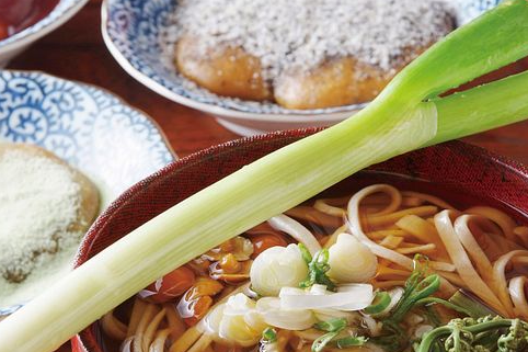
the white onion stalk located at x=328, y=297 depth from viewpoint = 0.439 metres
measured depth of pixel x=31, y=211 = 0.620 metres
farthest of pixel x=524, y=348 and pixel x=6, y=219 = Pixel x=6, y=219
